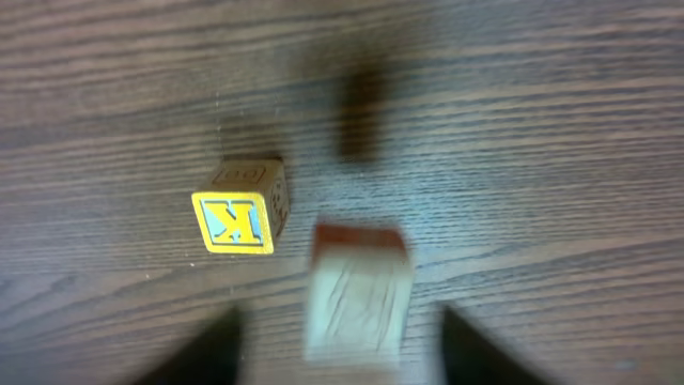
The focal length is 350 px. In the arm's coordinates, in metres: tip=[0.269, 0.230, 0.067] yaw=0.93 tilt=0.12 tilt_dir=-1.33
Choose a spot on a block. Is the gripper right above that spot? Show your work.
Block: pixel (241, 199)
Spot straight below the gripper: (352, 186)
Offset right in the picture ≈ -0.040 m
Offset up in the picture ≈ 0.009 m (measured in the arm's xy plane; from this camera angle, the point appears below the landing spot)
Picture right, in the arm's axes = (cos(yaw), sin(yaw)) = (cos(0.93), sin(0.93)) = (0.598, 0.802)
Picture up, in the arm's axes = (-sin(yaw), cos(yaw)) = (-0.802, 0.598)
Move = offset right × picture right + offset up × picture up = -0.040 × (0.598, 0.802) + 0.009 × (-0.802, 0.598) = (-0.031, -0.027) m
Goal = tip + move = (0.269, 0.230) + (-0.031, -0.027) = (0.238, 0.203) m
Length of the move = √((-0.031)² + (-0.027)²) = 0.041 m
Lined up (within 0.02 m)? 0.041 ≥ 0.02, so no
